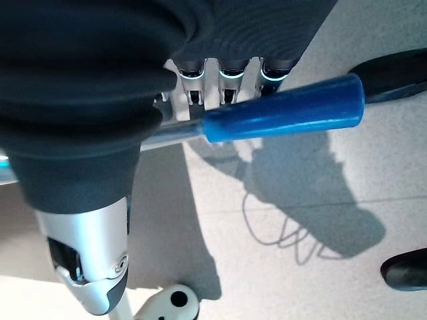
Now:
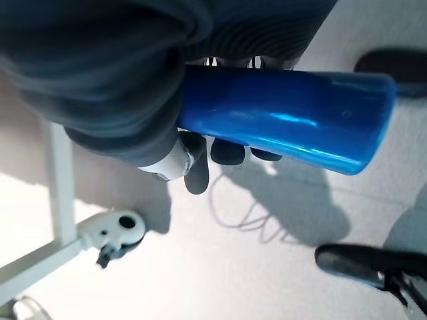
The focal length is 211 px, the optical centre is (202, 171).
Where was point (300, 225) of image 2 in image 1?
[354, 248]
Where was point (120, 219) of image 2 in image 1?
[171, 297]
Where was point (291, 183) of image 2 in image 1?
[326, 209]
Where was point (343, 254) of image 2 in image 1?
[410, 265]
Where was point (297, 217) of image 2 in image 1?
[347, 240]
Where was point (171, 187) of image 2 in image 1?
[209, 248]
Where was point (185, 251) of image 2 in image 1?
[245, 310]
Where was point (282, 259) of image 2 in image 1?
[350, 289]
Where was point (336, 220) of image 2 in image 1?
[388, 232]
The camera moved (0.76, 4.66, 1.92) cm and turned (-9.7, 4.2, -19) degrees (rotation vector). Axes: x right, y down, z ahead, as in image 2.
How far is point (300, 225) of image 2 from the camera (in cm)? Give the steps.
Match in image 1: (354, 248)
Lens distortion: small
Without the rotation = (354, 248) rotated by (9.7, -4.2, 19) degrees = (300, 245)
Shift in y = 245 - 225 = 20 px
Pixels from centre = 245 - 171 = 74 px
Depth = (focal length * move down - pixels from centre * move ahead) / shift = (211 * 4.66 - 74 * 1.92) / 20 = (983.26 - 142.08) / 20 = 841.18 / 20 = 42.1 cm
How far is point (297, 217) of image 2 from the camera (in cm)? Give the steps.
Match in image 1: (347, 240)
Lens distortion: small
Without the rotation = (347, 240) rotated by (9.7, -4.2, 19) degrees = (297, 237)
Shift in y = 237 - 217 = 20 px
Pixels from centre = 237 - 171 = 66 px
Depth = (focal length * move down - pixels from centre * move ahead) / shift = (211 * 4.66 - 66 * 1.92) / 20 = (983.26 - 126.72) / 20 = 856.54 / 20 = 42.8 cm
